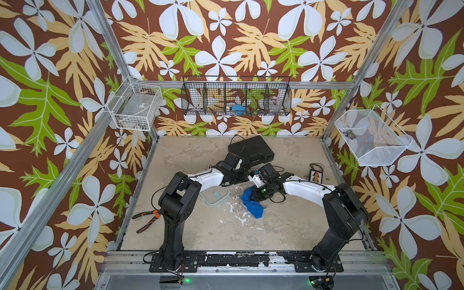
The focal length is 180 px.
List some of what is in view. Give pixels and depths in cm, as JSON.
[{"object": "white wire basket", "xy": [137, 106], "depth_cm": 87.0}, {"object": "black base mounting rail", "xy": [301, 263], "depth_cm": 75.4}, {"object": "blue item in basket", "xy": [238, 109], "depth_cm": 95.6}, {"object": "white mesh basket", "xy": [378, 141], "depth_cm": 80.7}]
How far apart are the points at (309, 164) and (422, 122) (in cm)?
53.1
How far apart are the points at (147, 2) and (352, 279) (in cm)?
138.4
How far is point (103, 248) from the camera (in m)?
0.773
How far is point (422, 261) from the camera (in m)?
0.612
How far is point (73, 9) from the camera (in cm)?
61.4
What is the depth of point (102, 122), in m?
0.710
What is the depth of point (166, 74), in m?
0.919
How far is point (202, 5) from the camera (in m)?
0.702
